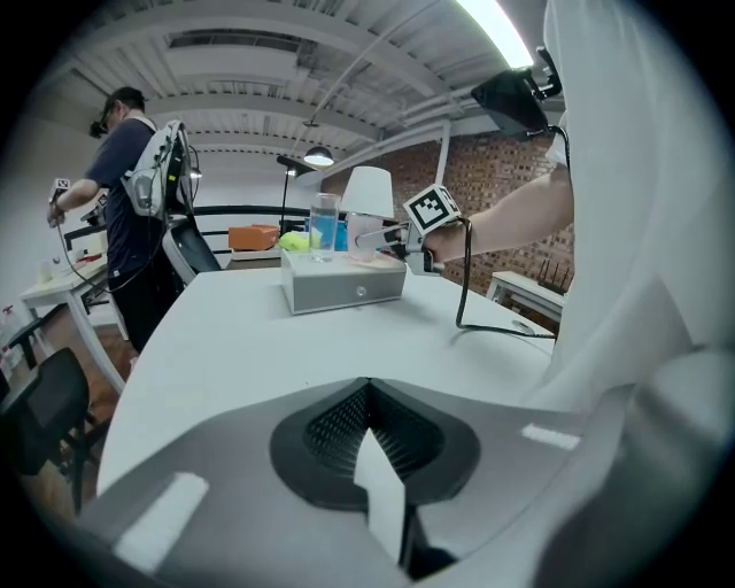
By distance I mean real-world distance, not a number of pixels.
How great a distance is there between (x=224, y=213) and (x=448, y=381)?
1.848 meters

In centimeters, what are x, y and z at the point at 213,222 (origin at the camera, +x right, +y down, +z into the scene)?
(-358.2, -165.2, 302.7)

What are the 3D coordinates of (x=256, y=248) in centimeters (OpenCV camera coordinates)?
(-42.4, -17.2, 58.0)

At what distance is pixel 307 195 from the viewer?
4.711 m

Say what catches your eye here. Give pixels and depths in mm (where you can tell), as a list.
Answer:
- person (133, 207)
- brick wall (493, 194): 1579 mm
- dark cable (484, 329)

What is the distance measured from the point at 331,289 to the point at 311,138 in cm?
523.5

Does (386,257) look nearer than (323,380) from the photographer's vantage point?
No

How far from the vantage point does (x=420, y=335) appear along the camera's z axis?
280 millimetres

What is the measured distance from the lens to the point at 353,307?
0.336 meters

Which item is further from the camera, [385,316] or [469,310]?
[469,310]

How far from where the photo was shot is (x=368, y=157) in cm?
339.3

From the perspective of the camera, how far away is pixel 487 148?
1.466m

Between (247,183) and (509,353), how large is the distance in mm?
5854

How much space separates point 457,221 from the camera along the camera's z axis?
0.277 metres

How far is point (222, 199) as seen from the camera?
11.357 feet

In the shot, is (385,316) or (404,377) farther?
(385,316)

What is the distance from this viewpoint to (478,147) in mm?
1554

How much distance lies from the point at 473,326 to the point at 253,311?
42.3 centimetres
